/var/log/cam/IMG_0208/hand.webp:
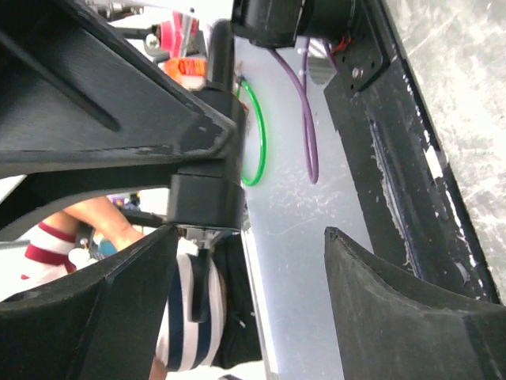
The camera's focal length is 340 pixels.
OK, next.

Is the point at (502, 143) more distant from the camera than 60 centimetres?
no

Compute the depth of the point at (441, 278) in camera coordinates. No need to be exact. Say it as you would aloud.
thirty-one centimetres

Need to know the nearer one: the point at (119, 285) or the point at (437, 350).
the point at (437, 350)

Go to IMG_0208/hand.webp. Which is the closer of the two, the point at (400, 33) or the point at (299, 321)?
the point at (400, 33)

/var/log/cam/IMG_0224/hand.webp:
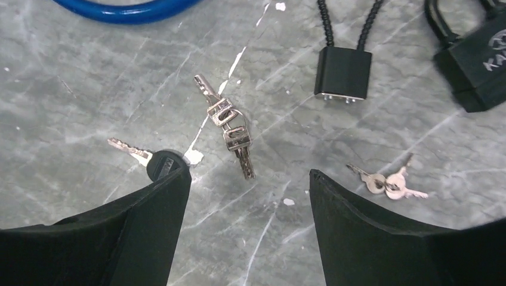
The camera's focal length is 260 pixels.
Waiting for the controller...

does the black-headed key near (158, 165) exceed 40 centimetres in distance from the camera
no

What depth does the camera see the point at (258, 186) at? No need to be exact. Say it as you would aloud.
twenty centimetres

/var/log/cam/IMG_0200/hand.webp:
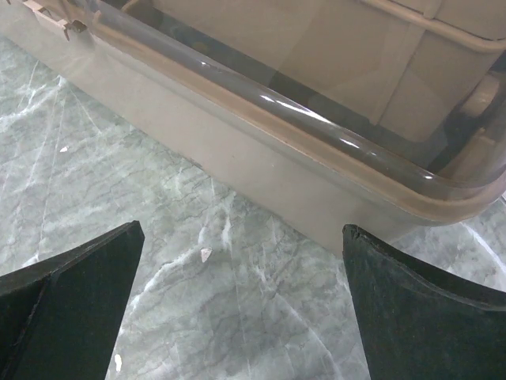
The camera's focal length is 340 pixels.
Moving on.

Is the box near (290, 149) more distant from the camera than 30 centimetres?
no

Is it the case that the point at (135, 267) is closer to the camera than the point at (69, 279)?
no

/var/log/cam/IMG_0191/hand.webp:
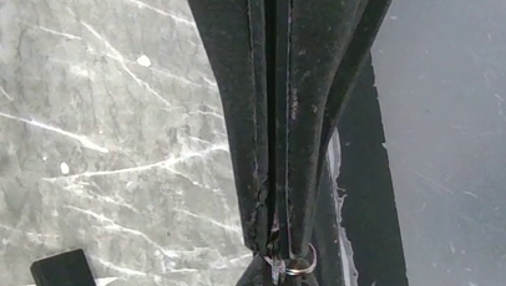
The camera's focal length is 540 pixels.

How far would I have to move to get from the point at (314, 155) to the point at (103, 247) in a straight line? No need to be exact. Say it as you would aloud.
thirty-two centimetres

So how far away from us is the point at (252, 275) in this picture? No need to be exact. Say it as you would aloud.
twelve centimetres

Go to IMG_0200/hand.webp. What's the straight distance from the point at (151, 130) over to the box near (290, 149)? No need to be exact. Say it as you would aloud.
fourteen centimetres

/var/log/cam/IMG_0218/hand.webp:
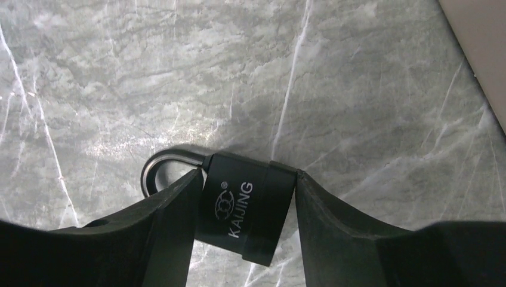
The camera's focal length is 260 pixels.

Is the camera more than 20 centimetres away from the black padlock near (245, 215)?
no

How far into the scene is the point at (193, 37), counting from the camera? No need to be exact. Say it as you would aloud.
fifteen centimetres

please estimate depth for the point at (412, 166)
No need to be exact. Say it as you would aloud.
sixteen centimetres

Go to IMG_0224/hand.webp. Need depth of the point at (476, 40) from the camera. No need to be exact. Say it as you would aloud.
sixteen centimetres

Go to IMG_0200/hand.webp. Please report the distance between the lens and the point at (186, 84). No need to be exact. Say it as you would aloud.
fourteen centimetres

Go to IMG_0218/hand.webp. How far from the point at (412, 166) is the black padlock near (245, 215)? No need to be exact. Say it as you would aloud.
eleven centimetres

